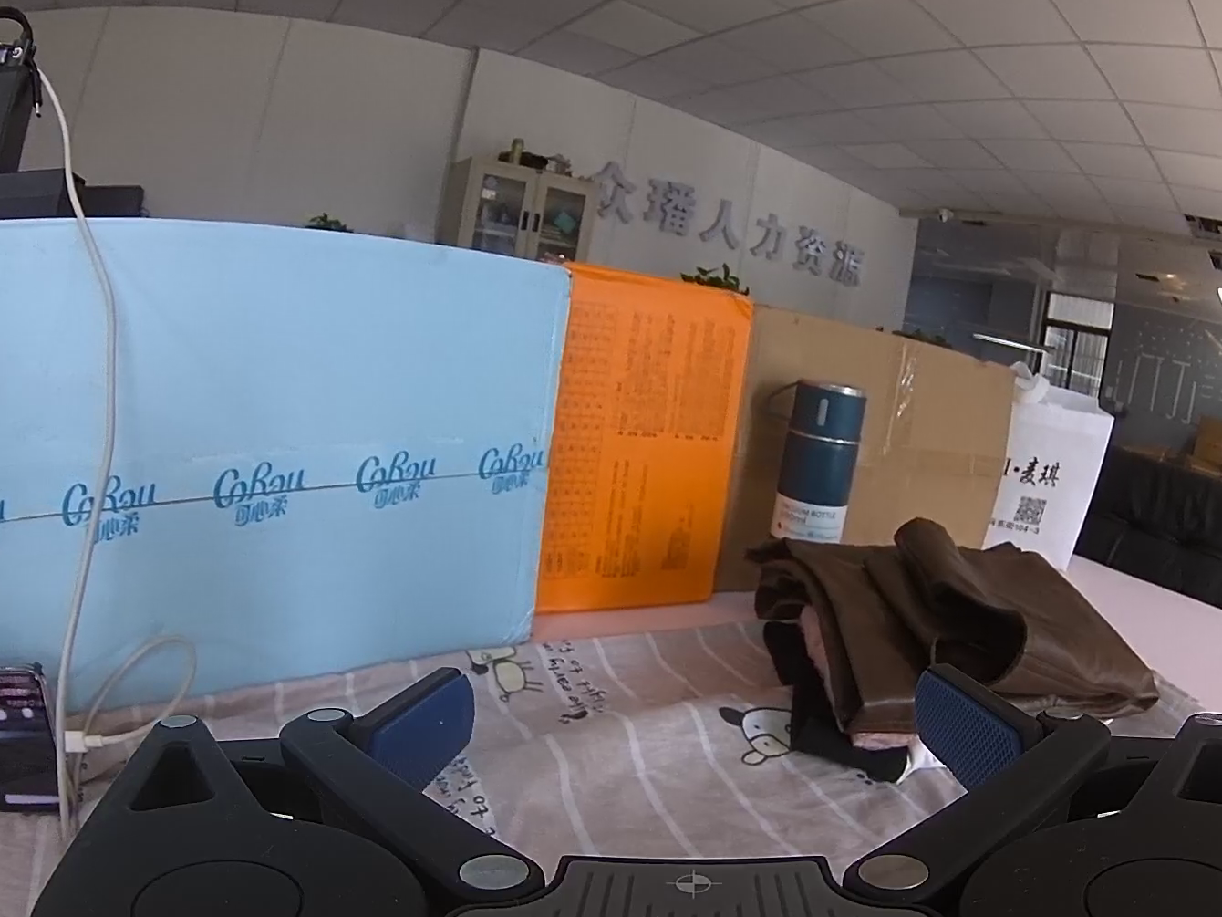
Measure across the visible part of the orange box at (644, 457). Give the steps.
Real span ~ 28.1 cm
Opposite edges: (631, 608), (661, 279)
Span in the image = sqrt((661 - 631)**2 + (608 - 279)**2) = 330 px
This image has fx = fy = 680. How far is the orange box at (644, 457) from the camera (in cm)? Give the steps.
Depth = focal length * real span / span in the image = 680 * 28.1 / 330 = 57.9 cm
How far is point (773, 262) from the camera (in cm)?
511.6
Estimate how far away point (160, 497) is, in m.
0.26
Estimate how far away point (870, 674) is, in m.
0.36
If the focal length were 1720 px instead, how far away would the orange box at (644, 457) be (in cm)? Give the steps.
Depth = focal length * real span / span in the image = 1720 * 28.1 / 330 = 146.5 cm
